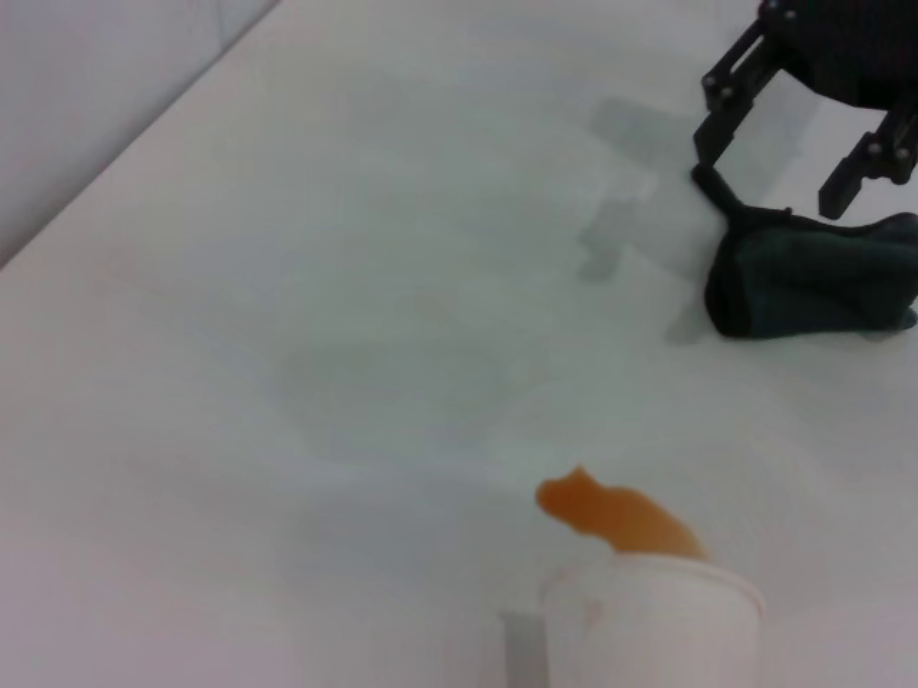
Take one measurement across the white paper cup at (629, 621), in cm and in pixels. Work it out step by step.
Physical size ~ 6.9 cm
Endpoints: (545, 621), (759, 621)
Size in pixels = 759 - 545 = 214 px
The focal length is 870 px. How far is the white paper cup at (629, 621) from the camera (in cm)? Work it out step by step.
Distance from the camera = focal length * physical size / size in pixels = 870 * 6.9 / 214 = 28.1 cm
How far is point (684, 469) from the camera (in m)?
0.390
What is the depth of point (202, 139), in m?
0.505
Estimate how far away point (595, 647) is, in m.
0.275
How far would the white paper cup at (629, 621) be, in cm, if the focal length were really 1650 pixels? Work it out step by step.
Distance from the camera = focal length * physical size / size in pixels = 1650 * 6.9 / 214 = 53.2 cm
